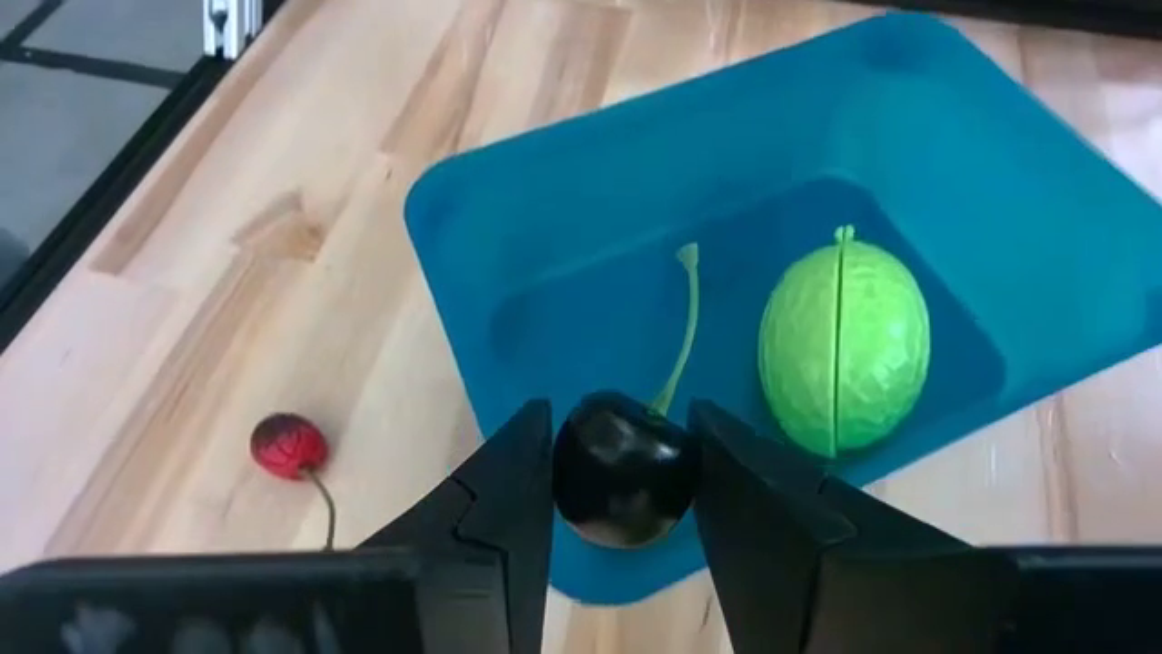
- If this picture were projected onto a screen, which side would the red cherry @ [287, 445] be on for the audience in front: right or left?
- Left
- Would the horizontal pixel coordinate of the centre be smaller than that of the red cherry @ [287, 445]?
- No
- If the dark cherry @ [621, 471] is handed over to where the green fruit @ [845, 351] sits, which way does it travel in the image, left or right?
- Right
- If objects are stored in an array ordered by image column, with index 0 at the left, which gets the last index: the dark cherry @ [621, 471] or the green fruit @ [845, 351]?
- The green fruit
